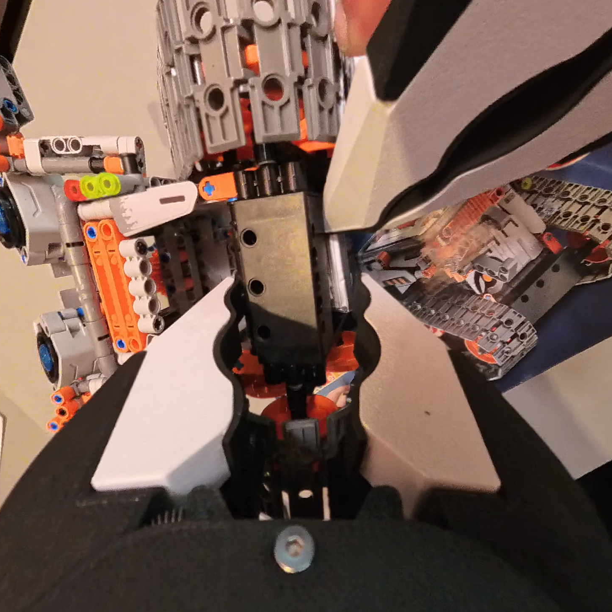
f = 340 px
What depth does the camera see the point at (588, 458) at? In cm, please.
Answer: 26.4 centimeters
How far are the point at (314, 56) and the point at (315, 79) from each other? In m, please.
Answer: 0.006 meters
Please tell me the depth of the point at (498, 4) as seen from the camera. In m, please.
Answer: 0.049 meters
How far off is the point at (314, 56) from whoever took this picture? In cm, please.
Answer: 9.2 centimeters
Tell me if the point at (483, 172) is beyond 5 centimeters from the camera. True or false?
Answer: true
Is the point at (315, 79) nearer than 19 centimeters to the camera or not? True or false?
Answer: true
